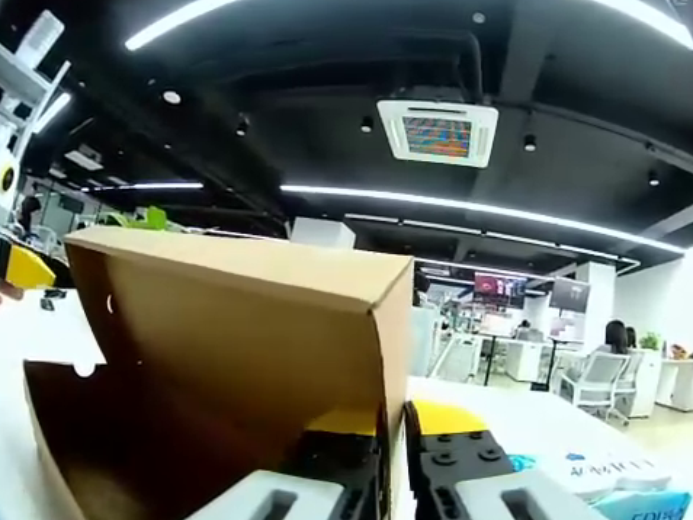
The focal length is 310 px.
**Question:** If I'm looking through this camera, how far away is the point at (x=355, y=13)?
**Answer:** approx. 6 feet

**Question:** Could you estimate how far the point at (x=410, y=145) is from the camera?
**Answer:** approx. 9 feet

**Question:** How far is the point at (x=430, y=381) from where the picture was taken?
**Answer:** approx. 3 feet

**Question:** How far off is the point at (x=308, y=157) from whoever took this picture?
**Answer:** approx. 12 feet

